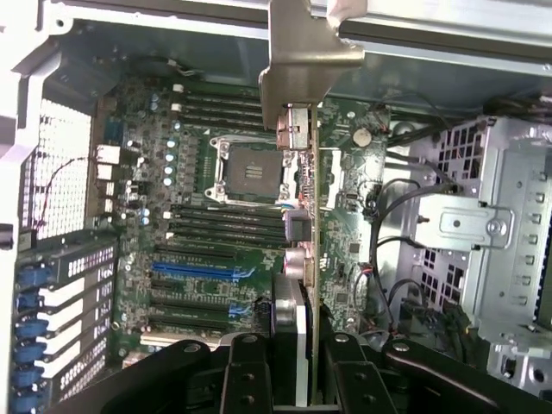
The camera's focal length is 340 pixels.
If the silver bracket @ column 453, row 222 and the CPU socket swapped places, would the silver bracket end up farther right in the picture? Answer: No
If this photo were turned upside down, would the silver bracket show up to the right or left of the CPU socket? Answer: Left
